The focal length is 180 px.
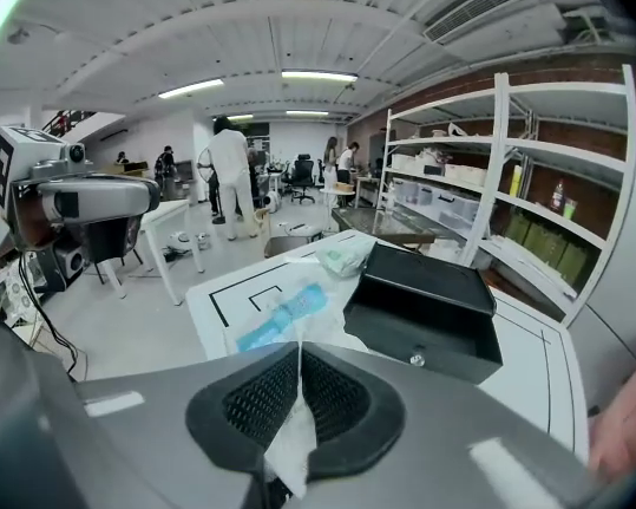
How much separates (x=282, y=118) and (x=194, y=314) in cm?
679.2

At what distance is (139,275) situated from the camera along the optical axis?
58.45 inches

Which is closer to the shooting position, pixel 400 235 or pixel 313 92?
pixel 400 235

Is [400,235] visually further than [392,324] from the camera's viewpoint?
Yes

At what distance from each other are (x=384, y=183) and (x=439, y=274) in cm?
323.0

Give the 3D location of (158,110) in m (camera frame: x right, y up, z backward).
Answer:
(-4.217, 3.953, -2.892)

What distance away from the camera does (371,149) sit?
12.829ft

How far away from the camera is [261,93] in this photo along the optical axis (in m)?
3.511

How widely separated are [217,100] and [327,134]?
12.173 ft

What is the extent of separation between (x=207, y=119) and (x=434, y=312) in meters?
6.881

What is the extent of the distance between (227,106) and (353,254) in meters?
6.558

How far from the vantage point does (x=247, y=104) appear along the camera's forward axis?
4.216 m

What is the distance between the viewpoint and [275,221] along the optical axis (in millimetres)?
3193

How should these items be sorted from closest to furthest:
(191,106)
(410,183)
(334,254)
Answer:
(334,254)
(410,183)
(191,106)

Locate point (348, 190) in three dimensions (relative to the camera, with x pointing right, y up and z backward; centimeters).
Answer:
(43.8, 88.9, -240.7)

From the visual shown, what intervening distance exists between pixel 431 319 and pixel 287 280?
11.82 inches

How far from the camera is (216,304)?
311 millimetres

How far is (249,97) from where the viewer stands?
3640 millimetres

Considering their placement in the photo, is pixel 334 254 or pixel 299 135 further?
pixel 299 135

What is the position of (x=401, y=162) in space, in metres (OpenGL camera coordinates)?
(1.258, 1.348, -2.362)

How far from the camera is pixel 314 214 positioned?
12.279ft

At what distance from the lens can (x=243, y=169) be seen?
200.2 centimetres

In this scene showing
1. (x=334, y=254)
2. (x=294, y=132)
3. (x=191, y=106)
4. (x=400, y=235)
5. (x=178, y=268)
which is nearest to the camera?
(x=334, y=254)
